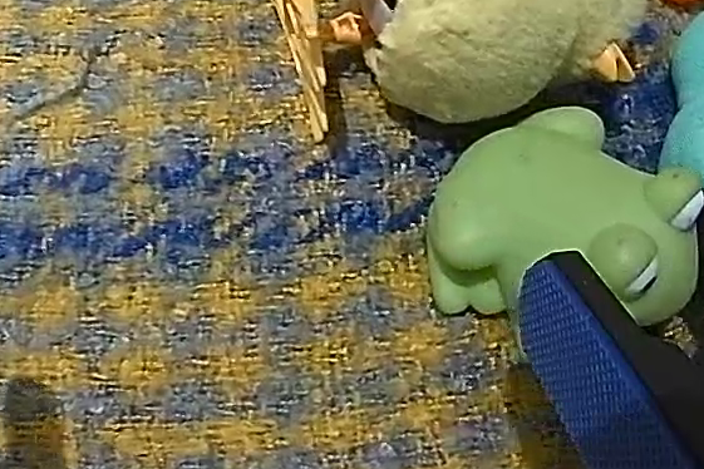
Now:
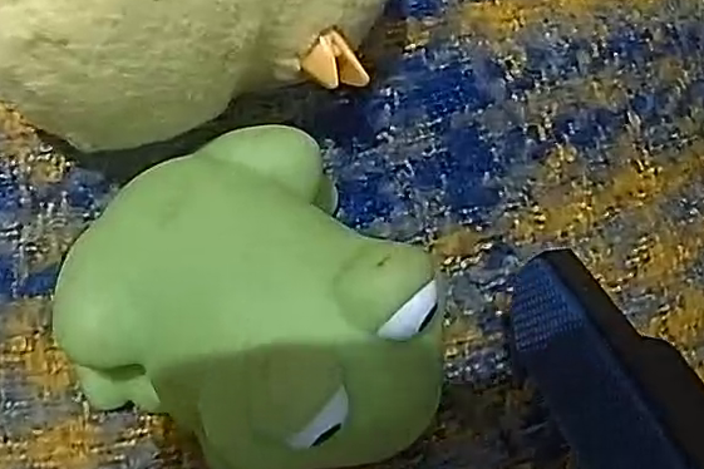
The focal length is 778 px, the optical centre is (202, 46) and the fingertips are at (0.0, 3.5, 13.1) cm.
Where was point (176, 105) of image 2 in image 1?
[520, 87]
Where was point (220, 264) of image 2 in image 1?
[567, 185]
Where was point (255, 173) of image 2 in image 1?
[570, 136]
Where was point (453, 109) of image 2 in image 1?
[666, 112]
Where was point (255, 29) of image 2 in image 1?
[573, 36]
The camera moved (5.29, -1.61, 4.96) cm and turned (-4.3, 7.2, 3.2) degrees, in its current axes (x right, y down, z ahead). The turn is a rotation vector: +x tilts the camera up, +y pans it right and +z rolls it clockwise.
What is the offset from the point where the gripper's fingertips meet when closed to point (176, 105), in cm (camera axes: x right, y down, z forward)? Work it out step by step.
Same point in image 1: (520, 87)
Lens distortion: too large to triangulate
Depth ≈ 11.4 cm
Right of the camera = (x − centre x) × depth / focal length = (176 − 202) × 11.4 / 778 = -0.4 cm
Down from the camera = (y − centre y) × depth / focal length = (105 − 46) × 11.4 / 778 = 0.9 cm
From the fingertips = (right, down, depth) − fingertips = (-0.4, 0.9, 11.4) − (0.0, 3.5, 13.1) = (-0.4, -2.6, -1.7) cm
Between the fingers? no
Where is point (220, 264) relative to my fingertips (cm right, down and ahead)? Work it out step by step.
Same point in image 1: (567, 185)
Lens distortion: too large to triangulate
Depth ≈ 9.9 cm
Right of the camera = (x − centre x) × depth / focal length = (220 − 202) × 9.9 / 778 = 0.2 cm
Down from the camera = (y − centre y) × depth / focal length = (264 − 46) × 9.9 / 778 = 2.8 cm
From the fingertips = (right, down, depth) − fingertips = (0.2, 2.8, 9.9) − (0.0, 3.5, 13.1) = (0.2, -0.7, -3.2) cm
Between the fingers? maybe
